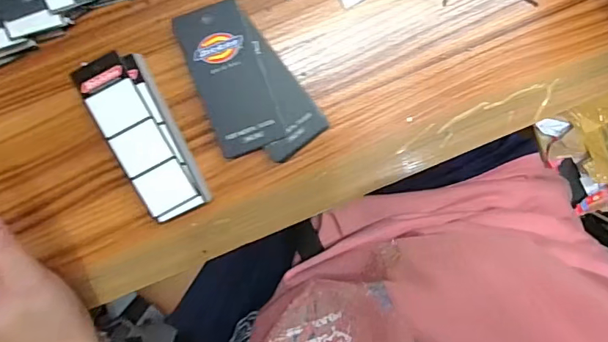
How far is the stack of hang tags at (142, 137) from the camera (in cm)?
33.3
